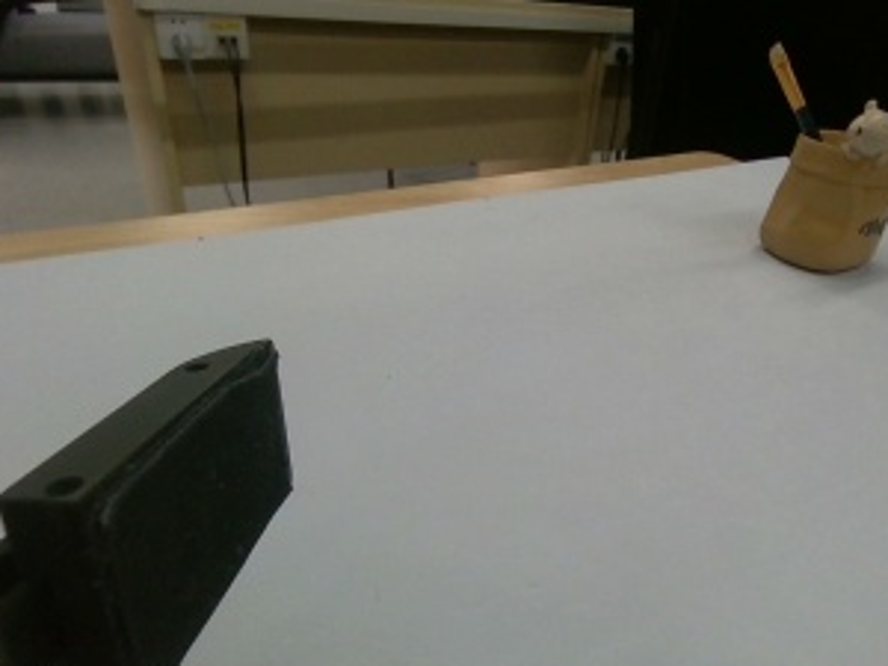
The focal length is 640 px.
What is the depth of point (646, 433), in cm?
26.0
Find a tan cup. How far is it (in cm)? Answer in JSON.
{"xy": [830, 211], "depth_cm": 40.6}
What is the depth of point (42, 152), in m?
2.582
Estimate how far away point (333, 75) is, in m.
1.498
